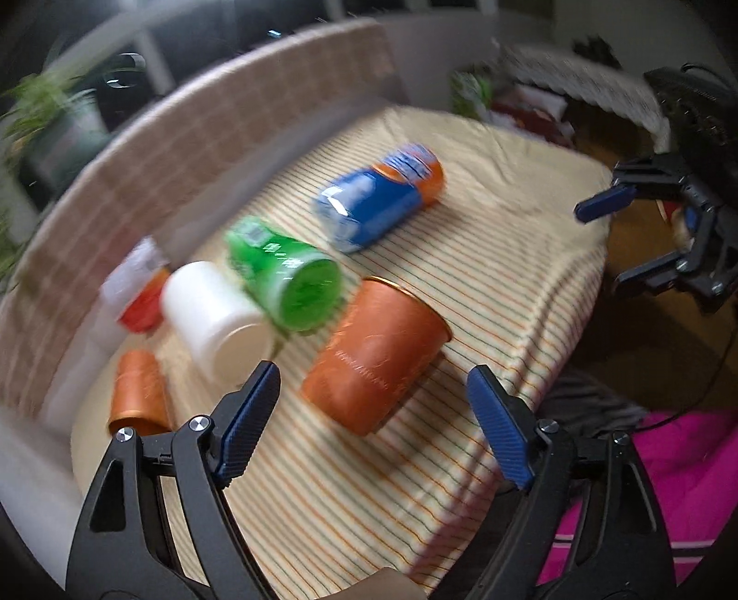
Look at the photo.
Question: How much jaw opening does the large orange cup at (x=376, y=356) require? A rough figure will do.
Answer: 6 centimeters.

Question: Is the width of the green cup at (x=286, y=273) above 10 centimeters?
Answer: No.

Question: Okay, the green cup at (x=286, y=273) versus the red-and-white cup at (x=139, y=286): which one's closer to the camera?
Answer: The green cup.

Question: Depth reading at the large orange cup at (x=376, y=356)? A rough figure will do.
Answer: 15 centimeters.

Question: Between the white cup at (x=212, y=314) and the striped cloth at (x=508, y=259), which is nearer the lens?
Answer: The white cup.

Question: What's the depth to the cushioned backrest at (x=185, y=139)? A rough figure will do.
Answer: 26 centimeters.

